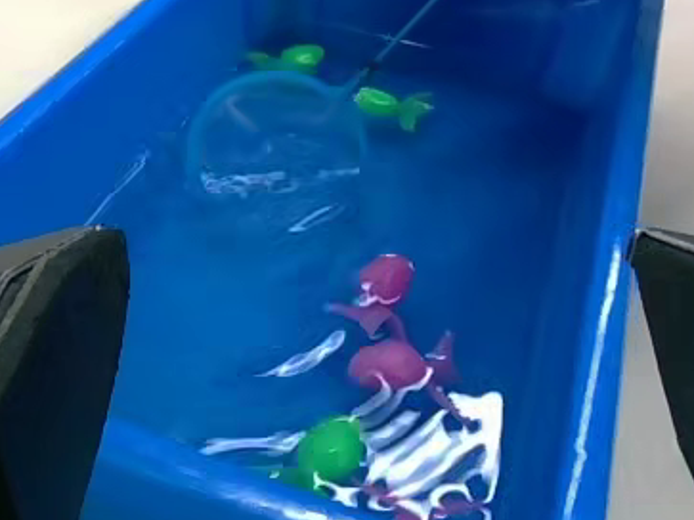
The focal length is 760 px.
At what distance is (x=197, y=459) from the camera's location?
0.156 m

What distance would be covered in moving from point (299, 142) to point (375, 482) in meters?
0.163

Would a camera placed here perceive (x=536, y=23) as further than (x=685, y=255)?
Yes

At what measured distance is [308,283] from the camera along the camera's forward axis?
0.881 ft

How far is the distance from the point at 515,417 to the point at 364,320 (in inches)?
2.36

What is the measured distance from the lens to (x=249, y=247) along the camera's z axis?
28.0 cm

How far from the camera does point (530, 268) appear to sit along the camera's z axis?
0.282 meters

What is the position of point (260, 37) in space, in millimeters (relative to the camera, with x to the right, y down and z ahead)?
(-43, -110, 372)

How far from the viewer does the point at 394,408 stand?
232mm

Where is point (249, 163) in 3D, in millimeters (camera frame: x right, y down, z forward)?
(-41, -40, 313)

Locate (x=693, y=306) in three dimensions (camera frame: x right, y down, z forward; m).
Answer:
(0.038, 0.005, 0.084)

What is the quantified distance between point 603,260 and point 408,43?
0.637ft

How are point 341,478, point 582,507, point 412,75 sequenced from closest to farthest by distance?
point 582,507
point 341,478
point 412,75

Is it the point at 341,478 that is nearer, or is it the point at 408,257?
the point at 341,478

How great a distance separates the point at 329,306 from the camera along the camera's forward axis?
26.1 cm

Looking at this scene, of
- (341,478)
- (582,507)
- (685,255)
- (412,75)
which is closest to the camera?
(685,255)

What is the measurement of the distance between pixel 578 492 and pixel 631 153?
11.9 centimetres

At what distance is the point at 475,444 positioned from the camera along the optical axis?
225 millimetres

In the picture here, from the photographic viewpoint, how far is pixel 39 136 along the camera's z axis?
23.3 cm

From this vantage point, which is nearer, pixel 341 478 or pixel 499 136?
pixel 341 478

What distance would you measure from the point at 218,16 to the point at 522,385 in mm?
203

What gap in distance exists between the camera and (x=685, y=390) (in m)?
0.086

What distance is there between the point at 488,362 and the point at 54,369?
0.194 metres
